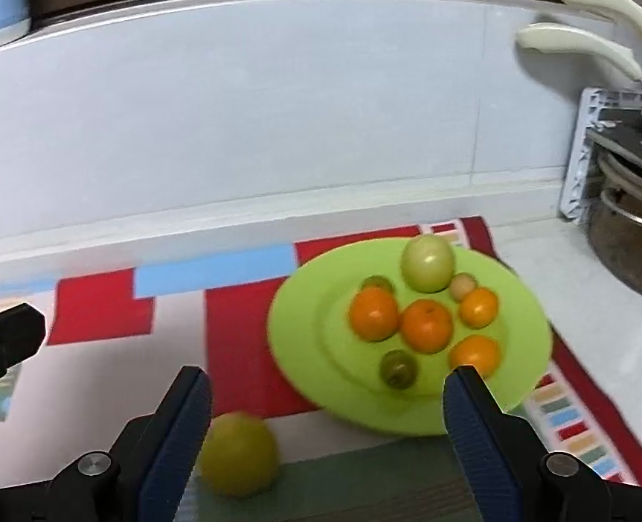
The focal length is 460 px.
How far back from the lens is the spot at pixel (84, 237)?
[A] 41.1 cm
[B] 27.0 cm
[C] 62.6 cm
[A]
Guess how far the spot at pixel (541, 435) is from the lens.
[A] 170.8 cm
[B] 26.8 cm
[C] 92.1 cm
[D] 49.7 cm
[B]
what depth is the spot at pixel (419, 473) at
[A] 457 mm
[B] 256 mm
[B]
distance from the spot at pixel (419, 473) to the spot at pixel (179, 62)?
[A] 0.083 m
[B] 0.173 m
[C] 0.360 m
[C]
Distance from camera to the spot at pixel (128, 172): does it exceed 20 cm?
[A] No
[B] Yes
[B]
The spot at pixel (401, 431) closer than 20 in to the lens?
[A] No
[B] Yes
[B]
